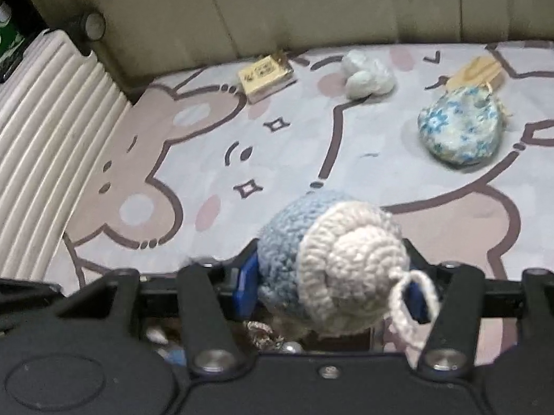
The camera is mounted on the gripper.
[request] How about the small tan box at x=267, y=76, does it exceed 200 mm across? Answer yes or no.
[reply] no
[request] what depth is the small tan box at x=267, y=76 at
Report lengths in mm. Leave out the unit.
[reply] 534
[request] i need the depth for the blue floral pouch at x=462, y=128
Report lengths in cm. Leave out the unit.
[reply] 39.0
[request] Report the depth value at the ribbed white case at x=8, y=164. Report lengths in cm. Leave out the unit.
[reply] 38.5
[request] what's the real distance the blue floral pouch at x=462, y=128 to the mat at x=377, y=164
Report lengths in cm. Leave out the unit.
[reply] 9.8
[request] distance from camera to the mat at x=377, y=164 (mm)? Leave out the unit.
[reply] 419
